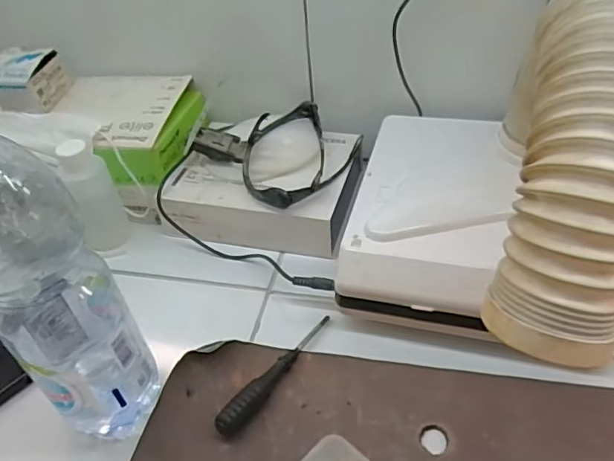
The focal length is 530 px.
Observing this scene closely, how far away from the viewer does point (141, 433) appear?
13.90 inches

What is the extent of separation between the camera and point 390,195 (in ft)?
1.365

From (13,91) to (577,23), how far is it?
1.595 feet

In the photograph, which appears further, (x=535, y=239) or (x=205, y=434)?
(x=205, y=434)

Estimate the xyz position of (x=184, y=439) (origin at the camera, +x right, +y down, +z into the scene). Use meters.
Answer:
(-0.081, 0.138, 0.347)

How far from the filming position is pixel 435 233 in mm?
381

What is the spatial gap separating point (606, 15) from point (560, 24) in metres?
0.023

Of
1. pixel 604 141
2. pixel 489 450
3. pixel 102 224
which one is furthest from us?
pixel 102 224

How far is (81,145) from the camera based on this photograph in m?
0.445

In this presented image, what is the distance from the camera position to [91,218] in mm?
463

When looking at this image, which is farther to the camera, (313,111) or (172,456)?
(313,111)

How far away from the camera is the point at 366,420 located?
1.138 feet

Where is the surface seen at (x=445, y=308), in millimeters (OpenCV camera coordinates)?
(95, 53, 361)

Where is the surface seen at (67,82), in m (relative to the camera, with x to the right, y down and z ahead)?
(-0.248, -0.153, 0.546)

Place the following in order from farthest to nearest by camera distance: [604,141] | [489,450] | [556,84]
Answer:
[489,450] → [556,84] → [604,141]

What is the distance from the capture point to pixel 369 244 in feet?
1.238

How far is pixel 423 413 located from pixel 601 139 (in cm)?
20.6

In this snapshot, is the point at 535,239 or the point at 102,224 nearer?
the point at 535,239

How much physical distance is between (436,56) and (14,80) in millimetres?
396

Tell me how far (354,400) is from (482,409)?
0.083 m

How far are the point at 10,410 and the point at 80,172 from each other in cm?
19.1

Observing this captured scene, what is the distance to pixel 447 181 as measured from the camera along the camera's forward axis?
1.382 ft

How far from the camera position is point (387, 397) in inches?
14.08
